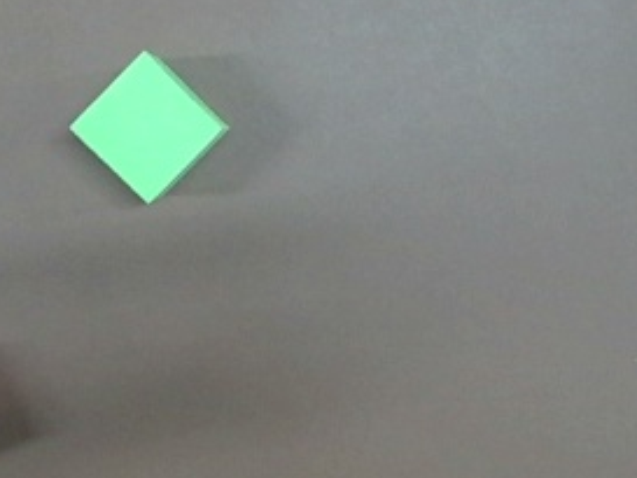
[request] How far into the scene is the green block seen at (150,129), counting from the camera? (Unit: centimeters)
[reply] I'd estimate 50 centimeters.
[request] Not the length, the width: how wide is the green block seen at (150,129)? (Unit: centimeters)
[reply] About 6 centimeters.
